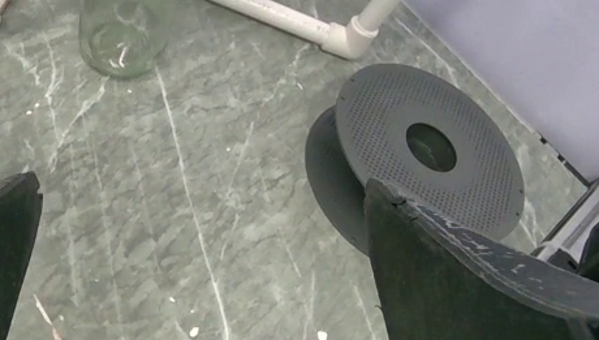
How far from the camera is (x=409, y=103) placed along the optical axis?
1.843ft

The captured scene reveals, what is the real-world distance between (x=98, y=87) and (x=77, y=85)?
0.02 meters

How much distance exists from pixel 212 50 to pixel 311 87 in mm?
115

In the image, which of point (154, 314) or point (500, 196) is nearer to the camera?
point (154, 314)

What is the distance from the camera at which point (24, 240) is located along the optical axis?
13.4 cm

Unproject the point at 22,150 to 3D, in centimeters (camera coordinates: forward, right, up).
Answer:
(43.1, -22.5, 1.5)

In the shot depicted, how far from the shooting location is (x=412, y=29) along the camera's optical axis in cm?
75.6

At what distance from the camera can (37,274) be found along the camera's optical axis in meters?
0.39

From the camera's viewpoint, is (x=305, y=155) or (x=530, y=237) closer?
(x=305, y=155)

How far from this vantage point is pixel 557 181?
71.1cm

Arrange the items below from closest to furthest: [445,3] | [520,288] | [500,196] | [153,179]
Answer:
[520,288]
[153,179]
[500,196]
[445,3]

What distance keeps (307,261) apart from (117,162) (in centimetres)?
18.4

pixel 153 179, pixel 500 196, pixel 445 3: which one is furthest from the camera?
pixel 445 3

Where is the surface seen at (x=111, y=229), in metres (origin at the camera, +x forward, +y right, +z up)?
(0.432, -0.148, -0.047)

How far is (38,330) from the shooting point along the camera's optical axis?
373 millimetres

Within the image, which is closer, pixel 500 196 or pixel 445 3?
pixel 500 196

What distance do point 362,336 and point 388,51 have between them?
0.37 m

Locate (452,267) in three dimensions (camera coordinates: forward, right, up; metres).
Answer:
(0.099, 0.025, -0.016)

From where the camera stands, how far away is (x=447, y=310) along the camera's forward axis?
10.1 centimetres

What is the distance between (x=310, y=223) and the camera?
52.0 centimetres

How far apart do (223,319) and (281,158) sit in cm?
17.1

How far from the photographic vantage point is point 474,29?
2.600ft

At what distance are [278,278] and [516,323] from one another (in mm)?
406
